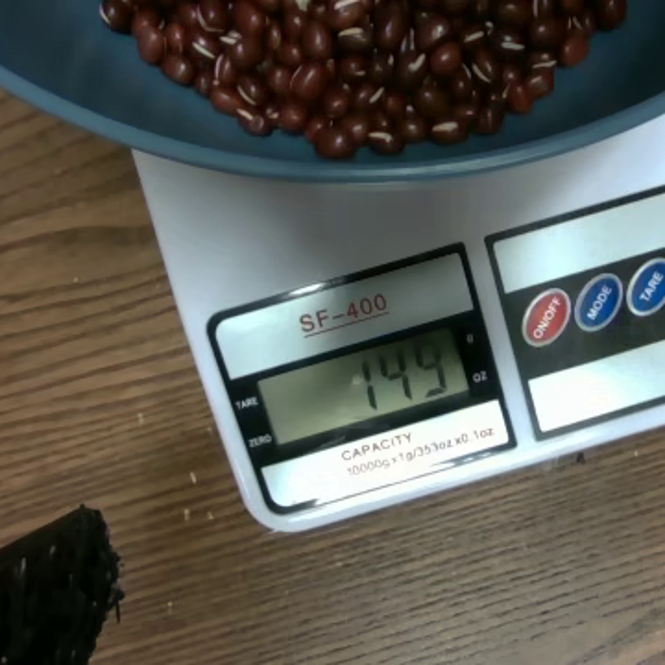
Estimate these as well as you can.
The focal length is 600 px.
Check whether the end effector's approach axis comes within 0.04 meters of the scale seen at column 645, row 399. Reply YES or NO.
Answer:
NO
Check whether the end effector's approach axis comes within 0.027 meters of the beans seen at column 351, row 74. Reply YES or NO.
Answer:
NO
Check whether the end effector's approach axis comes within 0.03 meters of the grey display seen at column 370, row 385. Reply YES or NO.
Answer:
YES
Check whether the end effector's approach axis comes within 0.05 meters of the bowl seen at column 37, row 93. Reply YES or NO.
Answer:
NO
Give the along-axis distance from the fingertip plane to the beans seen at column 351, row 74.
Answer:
6.2 centimeters
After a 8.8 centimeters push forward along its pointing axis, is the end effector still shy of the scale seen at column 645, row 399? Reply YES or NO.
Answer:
NO
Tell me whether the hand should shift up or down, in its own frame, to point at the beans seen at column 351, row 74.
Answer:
up
